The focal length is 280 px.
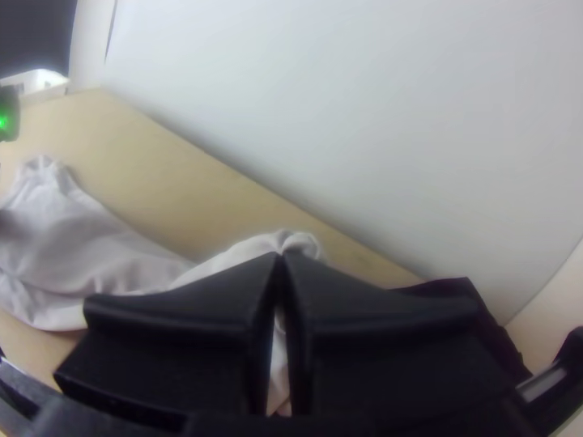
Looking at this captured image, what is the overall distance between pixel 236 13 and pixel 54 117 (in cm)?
54.7

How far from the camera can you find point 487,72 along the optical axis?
411 mm

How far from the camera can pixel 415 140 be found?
1.818ft

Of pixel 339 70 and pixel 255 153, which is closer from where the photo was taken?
pixel 339 70

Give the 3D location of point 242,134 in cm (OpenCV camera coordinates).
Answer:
(-13.7, -23.2, 74.4)

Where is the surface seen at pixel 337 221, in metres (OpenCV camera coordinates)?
(0.122, 0.009, 0.738)

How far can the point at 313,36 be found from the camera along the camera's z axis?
21.03 inches

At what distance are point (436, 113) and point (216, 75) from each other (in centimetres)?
58.4

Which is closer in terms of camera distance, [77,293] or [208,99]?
[77,293]

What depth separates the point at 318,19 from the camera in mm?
508

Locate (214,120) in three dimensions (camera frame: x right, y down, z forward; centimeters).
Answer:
(-22.6, -28.7, 76.2)

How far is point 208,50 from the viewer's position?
66.2 centimetres

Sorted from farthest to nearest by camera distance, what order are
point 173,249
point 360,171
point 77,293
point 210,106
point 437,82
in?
point 210,106 > point 360,171 > point 437,82 > point 173,249 > point 77,293

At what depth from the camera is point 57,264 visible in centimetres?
25.2

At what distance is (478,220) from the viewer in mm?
569

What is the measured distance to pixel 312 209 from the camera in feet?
2.476

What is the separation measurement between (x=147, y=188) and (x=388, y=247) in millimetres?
589

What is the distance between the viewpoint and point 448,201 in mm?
584

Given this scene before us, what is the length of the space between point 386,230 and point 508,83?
47.0 cm

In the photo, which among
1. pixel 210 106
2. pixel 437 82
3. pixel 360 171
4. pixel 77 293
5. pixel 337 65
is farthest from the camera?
pixel 210 106

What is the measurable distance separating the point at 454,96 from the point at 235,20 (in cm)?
57.8

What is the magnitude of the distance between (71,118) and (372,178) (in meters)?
0.758

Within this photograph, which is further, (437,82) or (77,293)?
(437,82)
